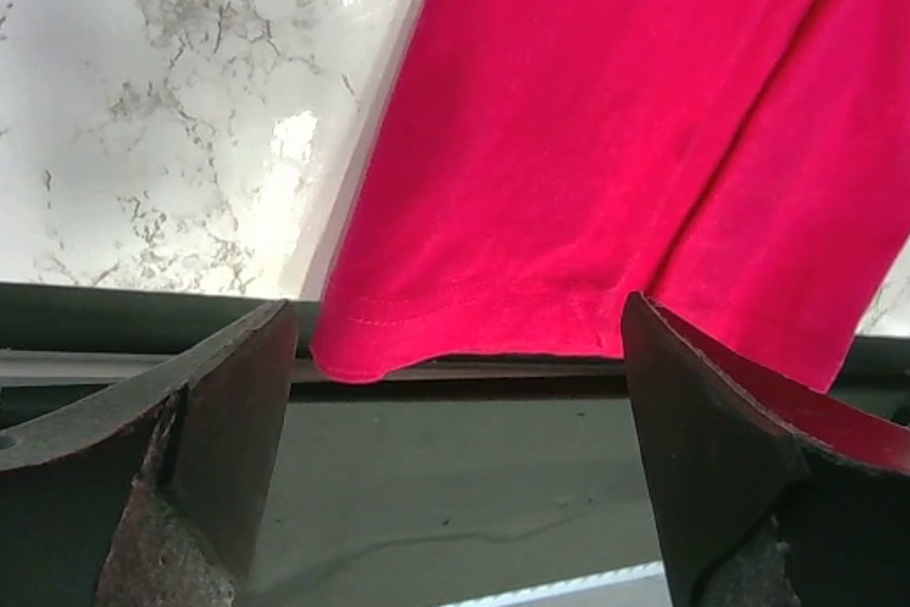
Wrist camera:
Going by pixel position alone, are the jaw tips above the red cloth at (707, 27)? no
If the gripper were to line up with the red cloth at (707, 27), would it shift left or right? right
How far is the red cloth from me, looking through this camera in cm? 20.3
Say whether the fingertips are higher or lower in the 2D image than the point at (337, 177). lower
